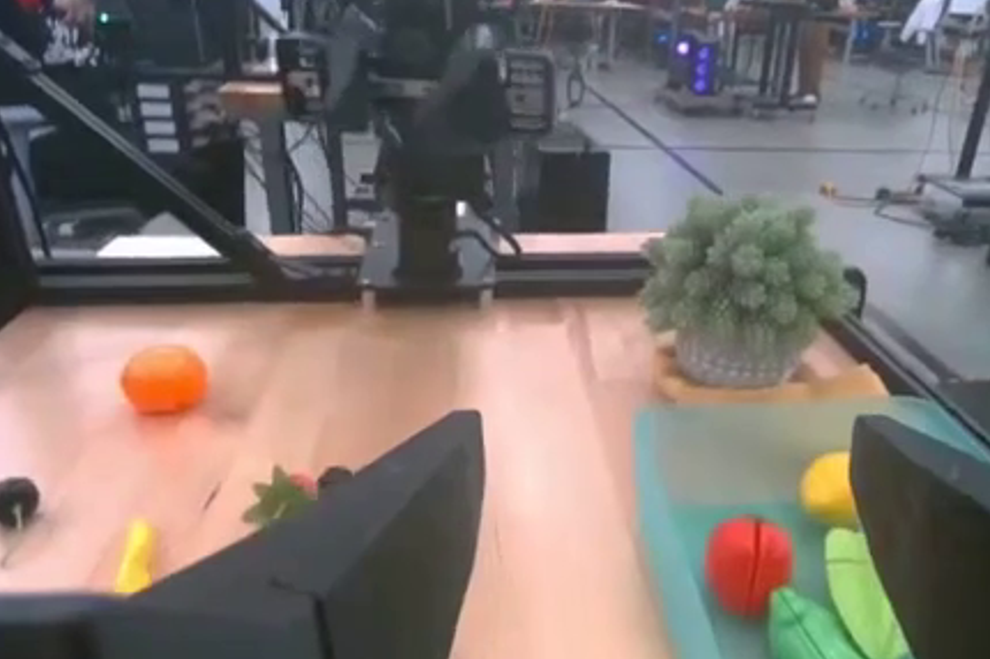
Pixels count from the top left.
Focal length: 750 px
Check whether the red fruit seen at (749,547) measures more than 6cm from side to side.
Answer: Nope.
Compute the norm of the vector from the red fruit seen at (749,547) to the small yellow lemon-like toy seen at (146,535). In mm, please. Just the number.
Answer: 317
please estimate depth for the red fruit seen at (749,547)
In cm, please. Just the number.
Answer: 37
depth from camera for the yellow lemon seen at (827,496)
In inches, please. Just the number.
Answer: 16
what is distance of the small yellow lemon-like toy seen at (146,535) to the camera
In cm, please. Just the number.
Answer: 39
